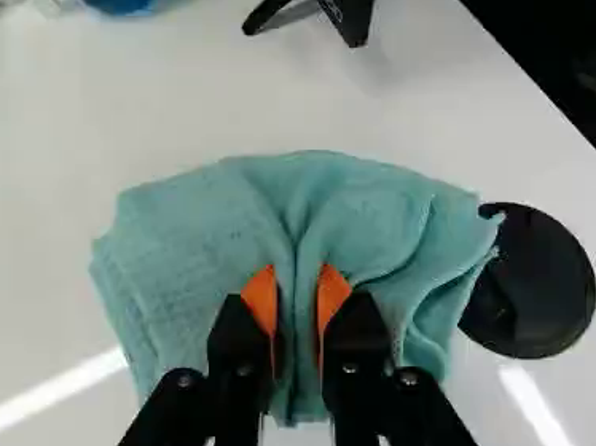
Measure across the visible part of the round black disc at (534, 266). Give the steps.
Physical size ≈ 8.5 cm
Edges: (519, 357), (544, 214)
Apparent size = √((544 − 519)² + (357 − 214)²) = 145 px
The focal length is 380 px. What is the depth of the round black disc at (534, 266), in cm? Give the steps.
Distance = focal length × physical size / apparent size = 380 × 8.5 / 145 = 22.3 cm
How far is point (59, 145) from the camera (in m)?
0.258
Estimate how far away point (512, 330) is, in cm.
20.6
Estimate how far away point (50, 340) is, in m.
0.215
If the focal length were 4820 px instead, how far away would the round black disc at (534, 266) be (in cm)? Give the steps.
Distance = focal length × physical size / apparent size = 4820 × 8.5 / 145 = 282.6 cm
